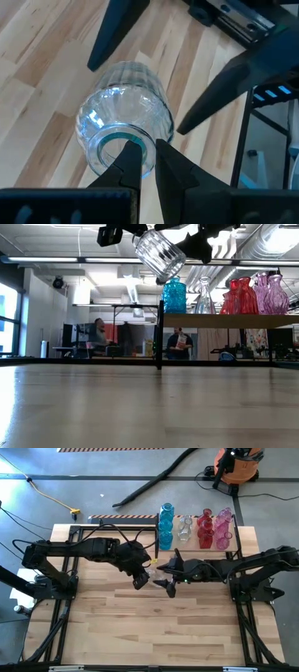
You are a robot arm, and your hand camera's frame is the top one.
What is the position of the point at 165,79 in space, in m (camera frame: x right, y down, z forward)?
(0.035, -0.070, 0.447)

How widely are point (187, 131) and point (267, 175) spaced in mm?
1995

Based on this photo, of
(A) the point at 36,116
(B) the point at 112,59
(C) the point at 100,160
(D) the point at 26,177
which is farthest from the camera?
(B) the point at 112,59

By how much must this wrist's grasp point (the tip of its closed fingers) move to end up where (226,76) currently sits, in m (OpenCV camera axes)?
(0.043, -0.040, 0.010)

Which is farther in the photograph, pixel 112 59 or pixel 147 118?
pixel 112 59

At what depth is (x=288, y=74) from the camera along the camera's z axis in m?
0.121

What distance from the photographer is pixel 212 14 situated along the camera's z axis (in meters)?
0.144

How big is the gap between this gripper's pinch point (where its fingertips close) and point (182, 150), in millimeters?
331

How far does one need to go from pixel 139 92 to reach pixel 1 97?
28.7 centimetres

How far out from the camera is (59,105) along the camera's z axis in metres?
0.330

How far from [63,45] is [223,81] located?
0.326 meters

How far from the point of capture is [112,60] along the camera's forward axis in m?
0.395

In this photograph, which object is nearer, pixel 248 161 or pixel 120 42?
pixel 120 42

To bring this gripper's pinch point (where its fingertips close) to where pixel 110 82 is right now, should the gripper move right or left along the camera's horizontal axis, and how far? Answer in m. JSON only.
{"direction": "left", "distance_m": 0.023}

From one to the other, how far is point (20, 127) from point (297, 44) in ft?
1.108

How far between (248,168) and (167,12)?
1596 millimetres

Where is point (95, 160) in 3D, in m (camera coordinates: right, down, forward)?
(-0.029, 0.026, 0.106)

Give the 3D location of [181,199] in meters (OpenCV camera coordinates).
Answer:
(0.010, 0.027, 0.063)

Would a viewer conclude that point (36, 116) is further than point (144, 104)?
Yes

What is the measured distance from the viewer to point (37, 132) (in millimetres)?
305

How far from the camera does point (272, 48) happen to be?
11.0 centimetres

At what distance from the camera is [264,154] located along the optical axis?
176.8 cm

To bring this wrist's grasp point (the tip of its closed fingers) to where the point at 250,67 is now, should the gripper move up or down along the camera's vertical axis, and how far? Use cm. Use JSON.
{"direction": "up", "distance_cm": 4.5}

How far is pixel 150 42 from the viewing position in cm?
44.9

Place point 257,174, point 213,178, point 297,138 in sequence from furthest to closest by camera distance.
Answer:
point 297,138 > point 257,174 > point 213,178

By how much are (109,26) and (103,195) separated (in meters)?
0.104

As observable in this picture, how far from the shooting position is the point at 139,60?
424mm
